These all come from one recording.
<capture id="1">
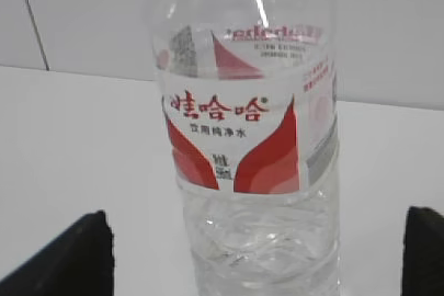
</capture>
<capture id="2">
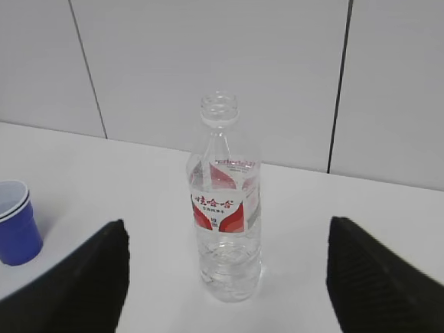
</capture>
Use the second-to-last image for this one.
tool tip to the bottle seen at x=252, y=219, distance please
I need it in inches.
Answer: 2.8 inches from the fingertips.
